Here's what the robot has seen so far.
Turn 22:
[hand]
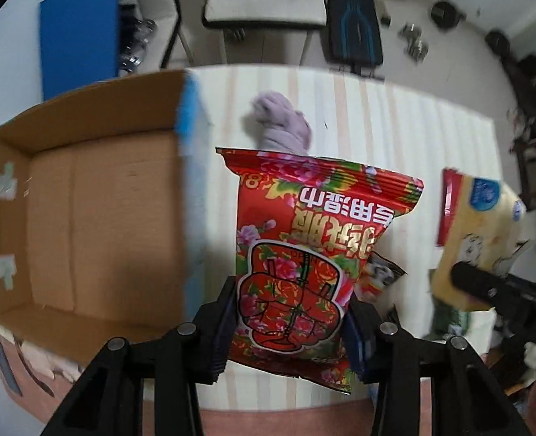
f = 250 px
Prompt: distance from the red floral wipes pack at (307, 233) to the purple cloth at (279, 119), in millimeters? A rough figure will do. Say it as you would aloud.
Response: Two hundred twelve millimetres

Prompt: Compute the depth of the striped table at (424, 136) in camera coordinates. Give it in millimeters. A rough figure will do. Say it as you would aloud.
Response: Three hundred five millimetres

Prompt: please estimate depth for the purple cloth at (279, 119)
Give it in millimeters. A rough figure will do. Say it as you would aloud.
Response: Two hundred sixty-two millimetres

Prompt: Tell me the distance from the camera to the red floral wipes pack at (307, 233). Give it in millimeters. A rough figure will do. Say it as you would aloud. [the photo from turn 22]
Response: Eighty-five millimetres

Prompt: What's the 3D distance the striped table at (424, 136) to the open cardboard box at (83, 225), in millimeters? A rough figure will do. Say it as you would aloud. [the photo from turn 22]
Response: Five hundred thirteen millimetres

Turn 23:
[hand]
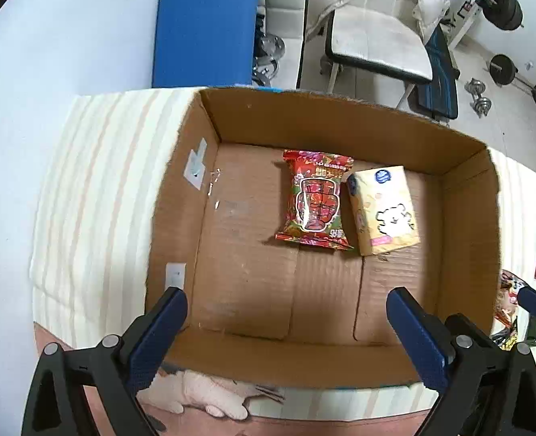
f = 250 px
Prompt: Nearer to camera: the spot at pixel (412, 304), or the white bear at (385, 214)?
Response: The spot at pixel (412, 304)

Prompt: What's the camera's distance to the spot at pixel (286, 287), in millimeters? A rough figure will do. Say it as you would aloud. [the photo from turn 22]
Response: Eighty-nine millimetres

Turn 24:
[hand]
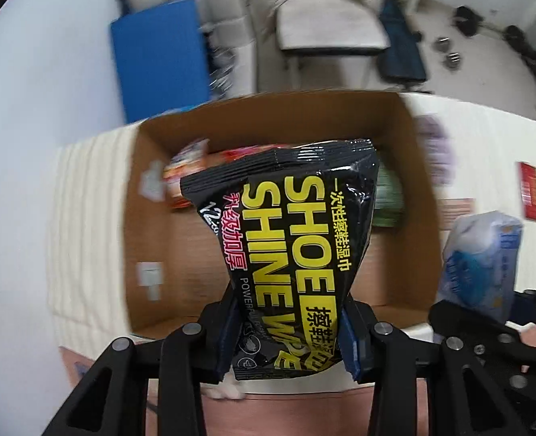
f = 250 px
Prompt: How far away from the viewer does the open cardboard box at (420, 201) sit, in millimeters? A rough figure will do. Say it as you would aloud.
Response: Two hundred thirty millimetres

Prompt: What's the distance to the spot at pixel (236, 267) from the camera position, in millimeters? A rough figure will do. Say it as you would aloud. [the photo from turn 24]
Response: Seventy-six millimetres

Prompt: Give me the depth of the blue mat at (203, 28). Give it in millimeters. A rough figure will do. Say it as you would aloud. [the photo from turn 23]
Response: Four hundred ninety-seven millimetres

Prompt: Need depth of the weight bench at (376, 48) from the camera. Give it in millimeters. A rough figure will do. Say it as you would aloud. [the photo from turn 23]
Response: Six hundred fifty-nine millimetres

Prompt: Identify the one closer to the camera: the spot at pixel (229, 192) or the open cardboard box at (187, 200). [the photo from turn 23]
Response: The open cardboard box at (187, 200)

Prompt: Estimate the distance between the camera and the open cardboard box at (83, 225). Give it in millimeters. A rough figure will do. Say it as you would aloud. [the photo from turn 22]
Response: Two hundred sixty-four millimetres

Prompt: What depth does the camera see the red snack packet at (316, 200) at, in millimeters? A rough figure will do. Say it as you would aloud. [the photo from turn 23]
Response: Two hundred fifty millimetres

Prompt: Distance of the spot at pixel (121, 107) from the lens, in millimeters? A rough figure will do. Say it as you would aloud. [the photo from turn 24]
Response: Six hundred five millimetres

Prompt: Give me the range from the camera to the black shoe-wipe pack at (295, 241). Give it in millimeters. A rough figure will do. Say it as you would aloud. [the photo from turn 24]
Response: Seventy-two millimetres

